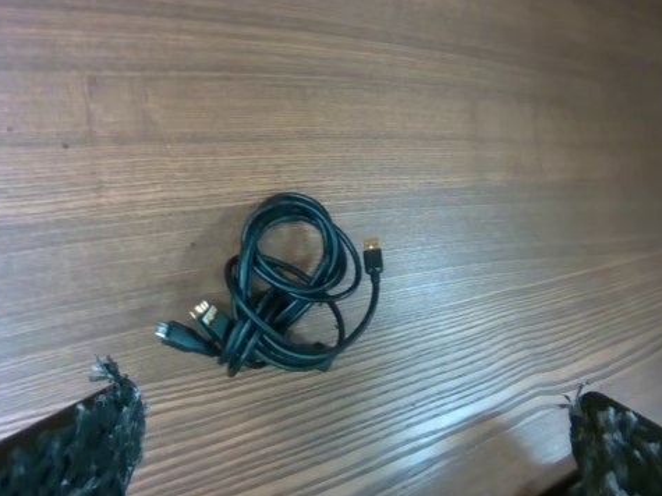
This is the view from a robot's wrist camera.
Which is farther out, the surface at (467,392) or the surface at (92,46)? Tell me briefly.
The surface at (467,392), I'd say.
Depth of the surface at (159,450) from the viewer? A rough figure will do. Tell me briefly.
0.32 m from the camera.
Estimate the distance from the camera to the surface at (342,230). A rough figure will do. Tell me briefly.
Somewhere near 0.41 m.
